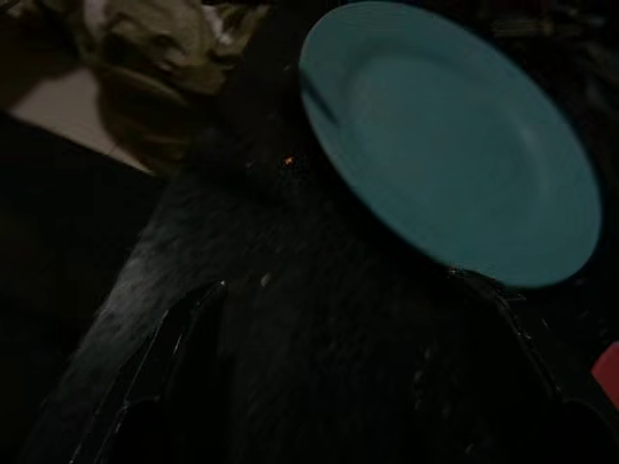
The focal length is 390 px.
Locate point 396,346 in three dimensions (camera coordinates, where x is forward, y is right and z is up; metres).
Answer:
(0.158, 0.036, -0.049)

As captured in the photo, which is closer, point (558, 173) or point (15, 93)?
point (558, 173)

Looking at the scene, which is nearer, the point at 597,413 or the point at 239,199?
the point at 597,413

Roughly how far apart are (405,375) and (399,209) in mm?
70

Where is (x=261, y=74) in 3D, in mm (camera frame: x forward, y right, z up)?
(203, -23, 78)

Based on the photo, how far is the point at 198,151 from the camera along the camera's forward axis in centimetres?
16.8

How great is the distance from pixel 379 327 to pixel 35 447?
0.12 m

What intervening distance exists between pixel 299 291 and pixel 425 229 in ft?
0.21

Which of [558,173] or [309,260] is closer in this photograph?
[309,260]

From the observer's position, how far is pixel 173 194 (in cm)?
15.5

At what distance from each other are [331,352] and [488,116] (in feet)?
0.65

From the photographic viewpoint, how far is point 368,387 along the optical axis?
0.15 m

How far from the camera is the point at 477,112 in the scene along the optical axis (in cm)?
25.5

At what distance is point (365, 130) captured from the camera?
0.20 m

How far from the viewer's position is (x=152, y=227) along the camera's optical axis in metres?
0.15

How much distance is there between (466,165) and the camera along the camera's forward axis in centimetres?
22.4

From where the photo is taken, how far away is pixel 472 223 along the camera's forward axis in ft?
0.66

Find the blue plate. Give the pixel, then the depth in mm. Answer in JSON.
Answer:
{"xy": [456, 145], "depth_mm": 229}
